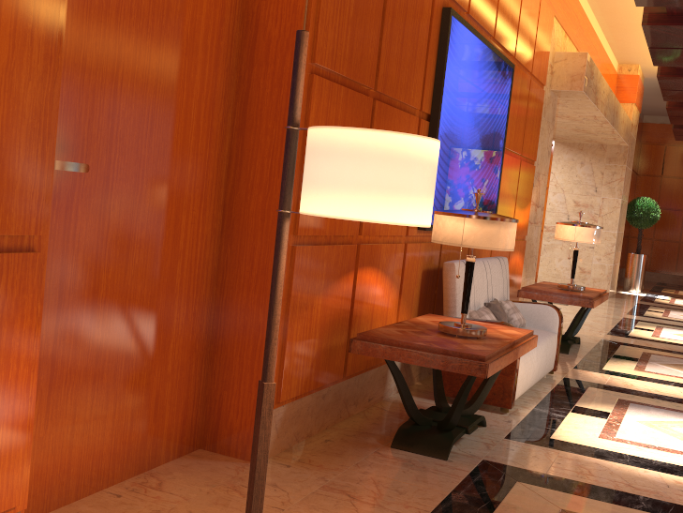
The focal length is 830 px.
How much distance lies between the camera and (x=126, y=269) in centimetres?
334

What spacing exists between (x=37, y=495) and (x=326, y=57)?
7.49 feet

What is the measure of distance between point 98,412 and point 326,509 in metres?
1.01

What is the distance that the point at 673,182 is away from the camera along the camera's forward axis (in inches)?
828

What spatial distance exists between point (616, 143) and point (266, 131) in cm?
1197

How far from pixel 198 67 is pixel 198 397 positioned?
154cm

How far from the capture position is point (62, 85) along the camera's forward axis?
2.89 metres

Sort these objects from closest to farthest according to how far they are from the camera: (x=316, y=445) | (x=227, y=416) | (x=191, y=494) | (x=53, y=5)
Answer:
(x=53, y=5), (x=191, y=494), (x=227, y=416), (x=316, y=445)

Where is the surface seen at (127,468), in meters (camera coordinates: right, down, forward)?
(-0.91, 0.90, 3.52)

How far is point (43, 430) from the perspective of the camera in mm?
3016

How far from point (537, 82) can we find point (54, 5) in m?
6.94

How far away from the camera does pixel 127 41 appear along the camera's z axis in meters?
3.18

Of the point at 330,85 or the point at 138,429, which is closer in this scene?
the point at 138,429

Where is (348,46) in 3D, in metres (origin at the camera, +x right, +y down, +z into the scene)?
(0.04, -1.05, 4.15)

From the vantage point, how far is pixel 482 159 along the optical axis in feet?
21.8

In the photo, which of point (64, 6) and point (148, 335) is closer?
point (64, 6)

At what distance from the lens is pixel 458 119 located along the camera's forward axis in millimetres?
5884

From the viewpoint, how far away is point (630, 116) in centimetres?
1487

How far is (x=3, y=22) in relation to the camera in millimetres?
2150

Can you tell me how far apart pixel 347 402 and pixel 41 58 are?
3.06 meters

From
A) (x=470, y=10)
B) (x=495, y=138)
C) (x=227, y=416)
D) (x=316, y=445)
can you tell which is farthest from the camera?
(x=495, y=138)

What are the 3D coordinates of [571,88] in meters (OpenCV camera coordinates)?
(2.57, -1.87, 9.30)

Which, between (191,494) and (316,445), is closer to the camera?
(191,494)
